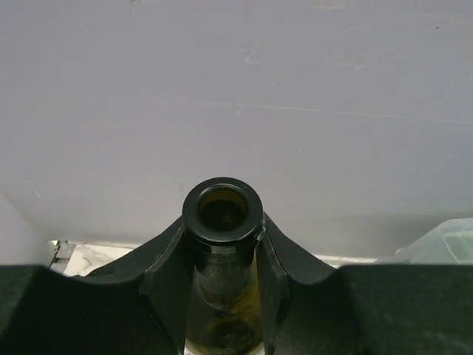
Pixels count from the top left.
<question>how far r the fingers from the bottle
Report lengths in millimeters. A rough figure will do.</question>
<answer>21 millimeters</answer>
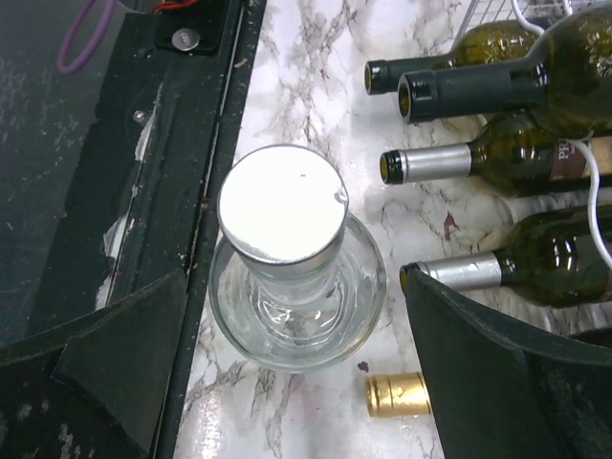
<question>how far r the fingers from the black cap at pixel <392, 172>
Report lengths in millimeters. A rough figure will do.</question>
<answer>181 millimeters</answer>
